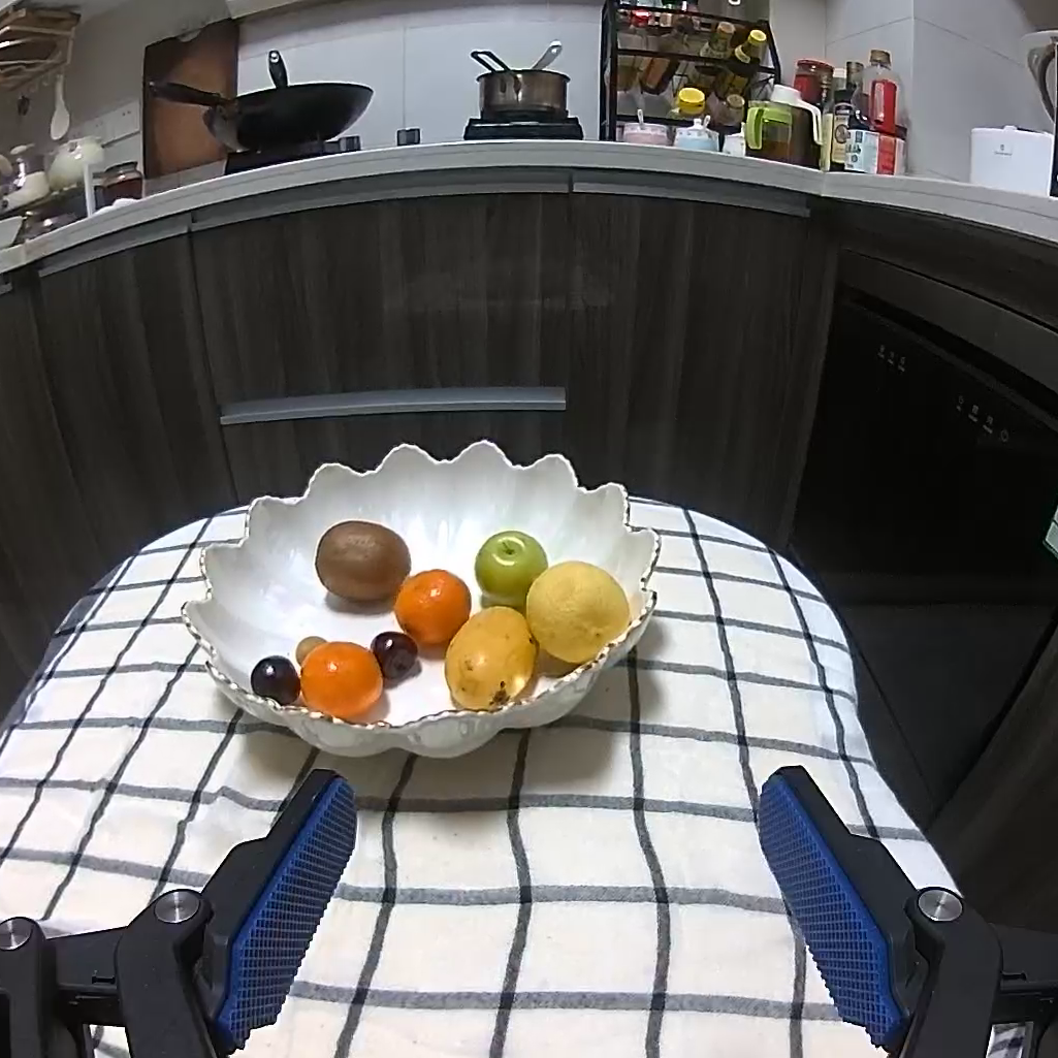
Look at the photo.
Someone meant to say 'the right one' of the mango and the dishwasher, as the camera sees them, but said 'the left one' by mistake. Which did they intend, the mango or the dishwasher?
the dishwasher
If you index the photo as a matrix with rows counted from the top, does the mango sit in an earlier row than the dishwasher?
no
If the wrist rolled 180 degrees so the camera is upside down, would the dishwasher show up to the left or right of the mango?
left
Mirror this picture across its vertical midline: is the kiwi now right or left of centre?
right
